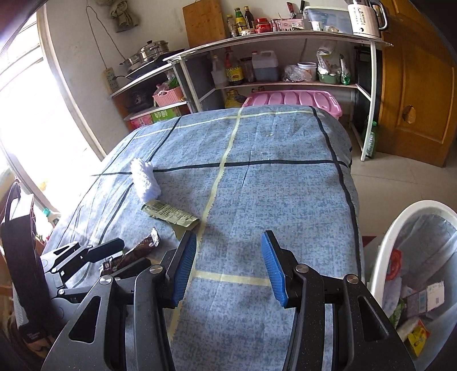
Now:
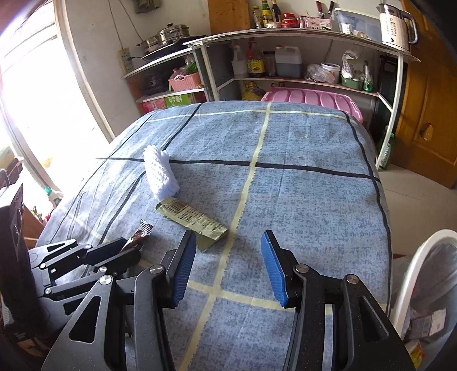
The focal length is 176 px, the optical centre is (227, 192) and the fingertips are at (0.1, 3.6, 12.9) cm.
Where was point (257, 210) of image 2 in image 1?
[224, 202]
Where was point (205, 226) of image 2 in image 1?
[180, 217]
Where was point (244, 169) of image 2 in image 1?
[215, 169]
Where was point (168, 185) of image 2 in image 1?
[150, 189]
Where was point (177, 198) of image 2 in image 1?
[159, 200]
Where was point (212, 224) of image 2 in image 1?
[185, 216]
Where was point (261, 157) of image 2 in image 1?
[229, 158]
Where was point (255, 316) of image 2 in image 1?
[224, 290]
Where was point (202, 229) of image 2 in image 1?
[177, 220]
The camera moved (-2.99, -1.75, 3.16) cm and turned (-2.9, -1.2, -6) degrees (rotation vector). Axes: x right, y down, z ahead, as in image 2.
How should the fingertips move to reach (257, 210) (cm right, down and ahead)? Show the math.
In image 1: (224, 202)
Lens distortion: small
Corrected for the turn = (224, 202) rotated by (2.9, 1.2, 6) degrees = (227, 193)
Parallax in x = 227 - 257 = -30 px
Pixels from centre = 227 - 227 = 0 px
Depth = (focal length * move right - pixels from centre * move ahead) / parallax = (176 * (-2.99) - 0 * 3.16) / (-30) = (-526.24 - 0) / (-30) = -526.24 / (-30) = 17.5 cm
Right of the camera = (x - centre x) * depth / focal length = (257 - 227) * 17.5 / 176 = 3.0 cm
Down from the camera = (y - centre y) * depth / focal length = (210 - 192) * 17.5 / 176 = 1.8 cm
Offset = (right, down, depth) - fingertips = (3.0, 1.8, 17.5) - (0.1, 3.6, 12.9) = (2.9, -1.8, 4.6) cm
Between the fingers? no
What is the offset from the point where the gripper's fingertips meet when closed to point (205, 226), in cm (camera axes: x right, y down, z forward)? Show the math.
In image 1: (180, 217)
Lens distortion: small
Corrected for the turn = (180, 217) rotated by (2.9, 1.2, 6) degrees = (182, 203)
Parallax in x = 182 - 205 = -23 px
Pixels from centre = 182 - 227 = -45 px
Depth = (focal length * move right - pixels from centre * move ahead) / parallax = (176 * (-2.99) - (-45) * 3.16) / (-23) = (-526.24 - (-142.2)) / (-23) = -384.04 / (-23) = 16.7 cm
Right of the camera = (x - centre x) * depth / focal length = (205 - 227) * 16.7 / 176 = -2.1 cm
Down from the camera = (y - centre y) * depth / focal length = (226 - 192) * 16.7 / 176 = 3.2 cm
Offset = (right, down, depth) - fingertips = (-2.1, 3.2, 16.7) - (0.1, 3.6, 12.9) = (-2.2, -0.4, 3.8) cm
Between the fingers? no
